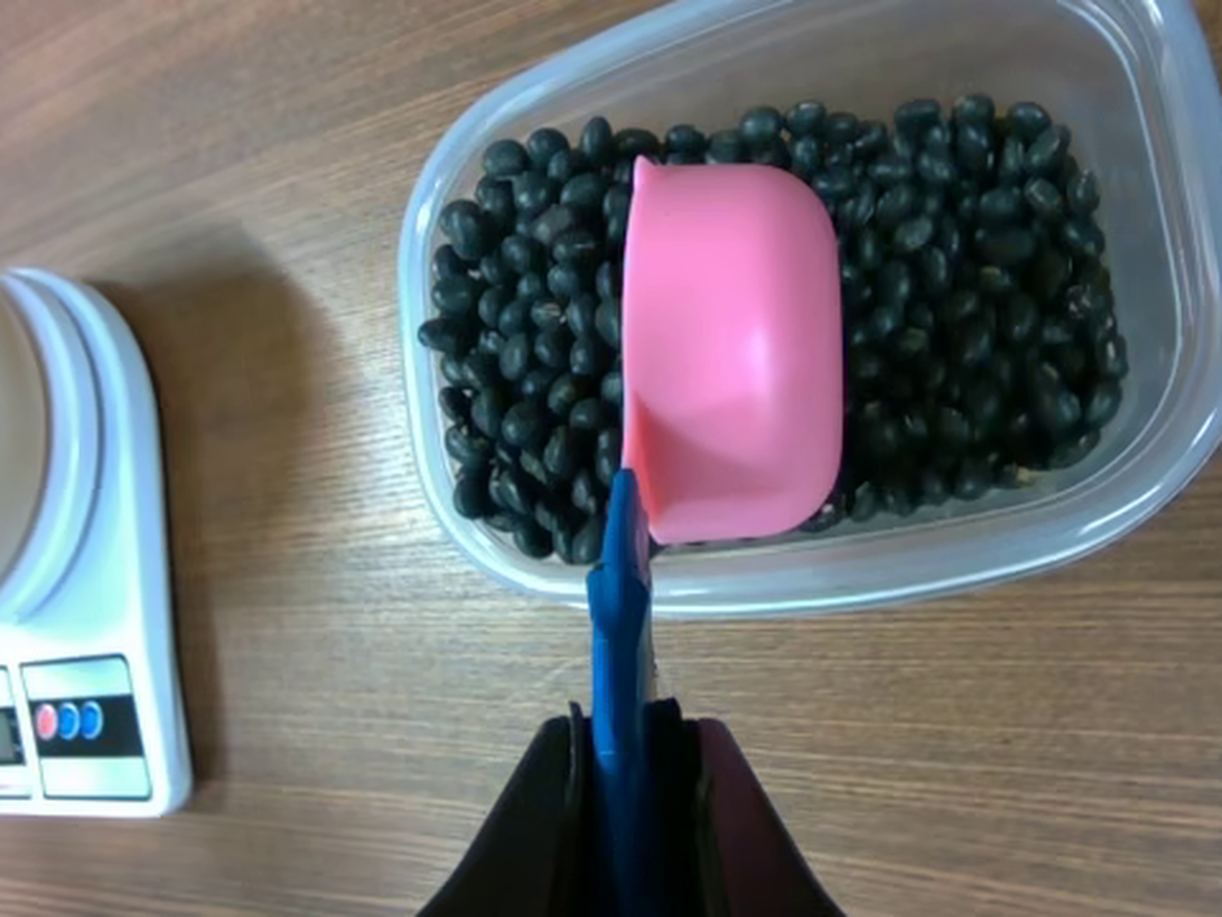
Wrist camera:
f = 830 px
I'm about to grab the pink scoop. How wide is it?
0.035 metres

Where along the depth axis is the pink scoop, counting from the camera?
0.128 metres

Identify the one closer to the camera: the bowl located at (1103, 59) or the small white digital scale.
The bowl

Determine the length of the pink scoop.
0.062 metres

